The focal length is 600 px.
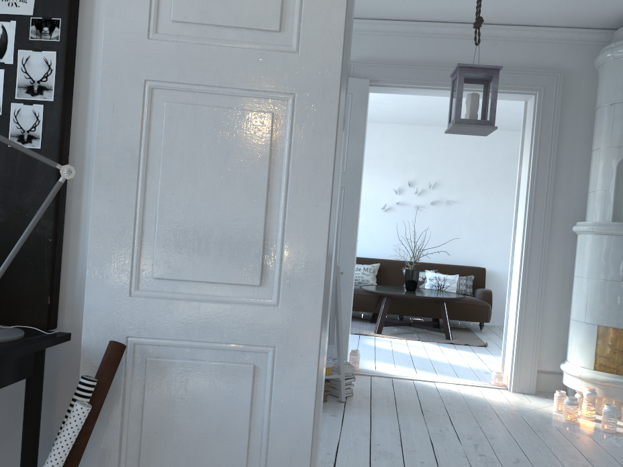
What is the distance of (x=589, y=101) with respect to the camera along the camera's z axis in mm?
4612

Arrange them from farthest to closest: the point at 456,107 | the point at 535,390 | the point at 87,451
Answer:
the point at 535,390 > the point at 456,107 > the point at 87,451

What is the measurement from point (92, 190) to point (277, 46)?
0.65 meters

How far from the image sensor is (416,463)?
2.94 meters

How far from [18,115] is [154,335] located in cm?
79

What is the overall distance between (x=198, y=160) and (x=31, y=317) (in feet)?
2.34

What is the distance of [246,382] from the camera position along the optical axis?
1681 mm

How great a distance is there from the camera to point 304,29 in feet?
5.54

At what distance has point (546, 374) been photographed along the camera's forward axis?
15.1 feet

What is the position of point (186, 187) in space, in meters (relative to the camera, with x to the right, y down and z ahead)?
(-0.35, -0.13, 1.67)

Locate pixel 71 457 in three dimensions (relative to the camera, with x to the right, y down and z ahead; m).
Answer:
(-0.62, 0.58, 1.53)

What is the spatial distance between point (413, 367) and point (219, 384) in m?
3.82

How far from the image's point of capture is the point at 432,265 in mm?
8409

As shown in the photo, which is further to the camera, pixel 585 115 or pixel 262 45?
pixel 585 115

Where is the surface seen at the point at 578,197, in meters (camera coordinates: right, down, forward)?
(2.07, -0.28, 4.61)

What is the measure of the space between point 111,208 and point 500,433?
9.25ft

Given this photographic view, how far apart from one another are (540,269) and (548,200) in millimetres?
535

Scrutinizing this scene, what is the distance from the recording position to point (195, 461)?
167 centimetres

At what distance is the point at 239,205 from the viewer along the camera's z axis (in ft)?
5.51

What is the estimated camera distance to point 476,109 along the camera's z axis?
306cm

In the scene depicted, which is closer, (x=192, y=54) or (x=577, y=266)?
(x=192, y=54)

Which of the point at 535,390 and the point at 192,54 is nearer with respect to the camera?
the point at 192,54

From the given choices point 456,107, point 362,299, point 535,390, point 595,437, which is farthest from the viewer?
point 362,299
